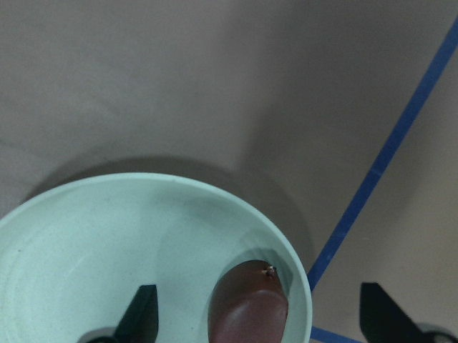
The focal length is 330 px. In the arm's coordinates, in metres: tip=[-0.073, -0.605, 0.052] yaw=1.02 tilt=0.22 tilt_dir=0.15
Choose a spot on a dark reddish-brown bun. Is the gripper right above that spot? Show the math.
Dark reddish-brown bun: at (248, 307)
Where the gripper would land: (240, 246)
Error right in the picture ≈ -0.002 m
Error up in the picture ≈ -0.019 m
Picture right, in the arm's axes = (cos(yaw), sin(yaw)) = (cos(1.02), sin(1.02)) = (0.523, 0.852)
Picture up, in the arm's axes = (-sin(yaw), cos(yaw)) = (-0.852, 0.523)
Move = error right × picture right + error up × picture up = -0.002 × (0.523, 0.852) + (-0.019) × (-0.852, 0.523) = (0.015, -0.012) m
New position = tip + move = (-0.073, -0.605) + (0.015, -0.012) = (-0.058, -0.617) m
Length of the move = √(0.015² + (-0.012)²) = 0.019 m
Lined up (within 0.02 m)? 0.019 < 0.02, so yes
